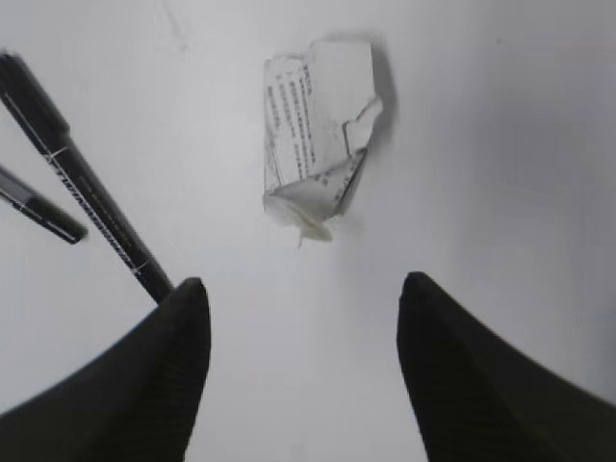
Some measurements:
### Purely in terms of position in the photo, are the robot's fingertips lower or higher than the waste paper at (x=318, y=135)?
lower

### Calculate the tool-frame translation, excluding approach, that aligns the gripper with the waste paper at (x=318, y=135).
0.7 centimeters right; 2.4 centimeters up

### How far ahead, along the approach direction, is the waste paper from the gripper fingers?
around 8.3 centimeters

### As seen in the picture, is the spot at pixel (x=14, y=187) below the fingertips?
no

